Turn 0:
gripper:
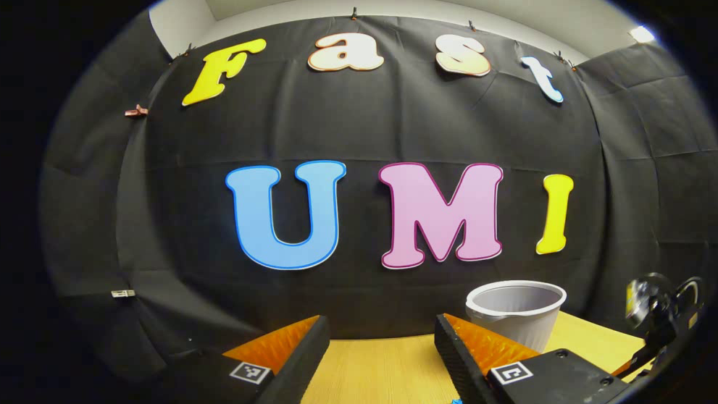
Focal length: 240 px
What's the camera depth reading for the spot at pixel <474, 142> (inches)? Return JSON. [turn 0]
{"estimate_in": 22.3}
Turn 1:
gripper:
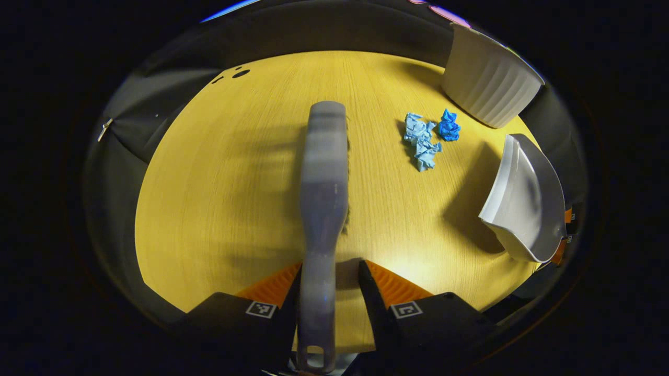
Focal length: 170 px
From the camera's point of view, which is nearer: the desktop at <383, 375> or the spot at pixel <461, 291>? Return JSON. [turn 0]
{"estimate": "desktop at <383, 375>"}
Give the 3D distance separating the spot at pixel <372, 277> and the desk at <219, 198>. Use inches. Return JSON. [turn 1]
{"estimate_in": 7.1}
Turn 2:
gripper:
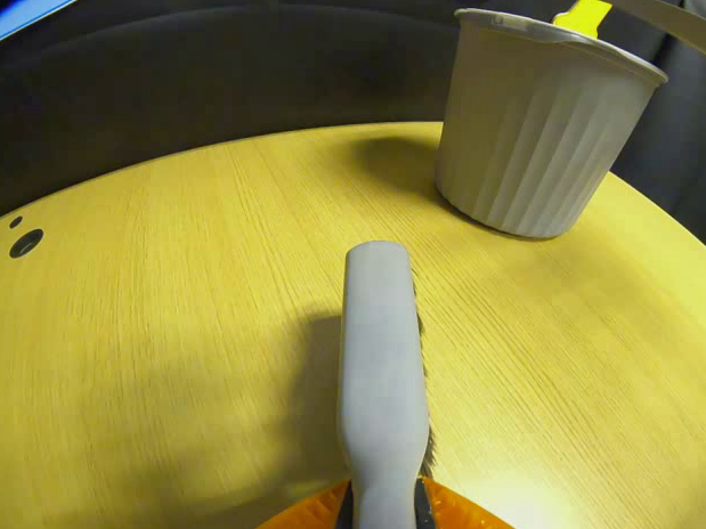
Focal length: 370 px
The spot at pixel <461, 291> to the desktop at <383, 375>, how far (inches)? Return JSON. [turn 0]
{"estimate_in": 14.0}
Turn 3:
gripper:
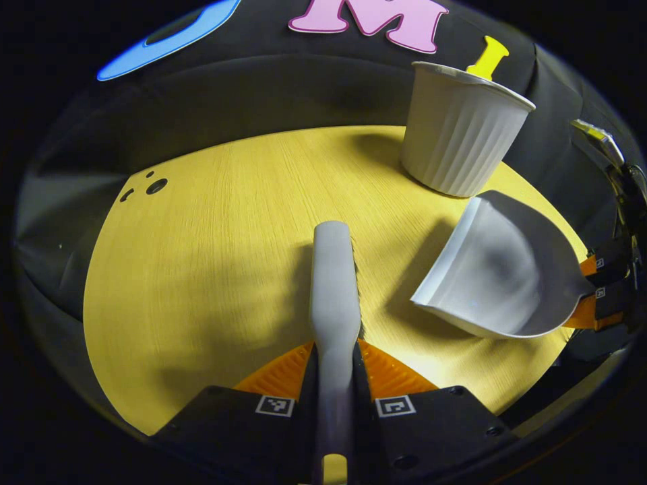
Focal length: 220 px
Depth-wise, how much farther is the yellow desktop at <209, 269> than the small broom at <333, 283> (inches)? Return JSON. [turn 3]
{"estimate_in": 3.3}
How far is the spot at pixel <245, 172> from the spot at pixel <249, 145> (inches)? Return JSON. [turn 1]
{"estimate_in": 1.8}
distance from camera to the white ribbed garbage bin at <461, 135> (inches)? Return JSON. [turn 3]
{"estimate_in": 7.9}
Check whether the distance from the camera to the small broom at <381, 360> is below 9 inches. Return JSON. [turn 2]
{"estimate": true}
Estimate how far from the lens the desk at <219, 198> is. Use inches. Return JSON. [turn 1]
{"estimate_in": 6.4}
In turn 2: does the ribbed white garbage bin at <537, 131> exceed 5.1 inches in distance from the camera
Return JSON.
{"estimate": true}
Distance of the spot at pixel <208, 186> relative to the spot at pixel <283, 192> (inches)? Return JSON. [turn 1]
{"estimate_in": 4.2}
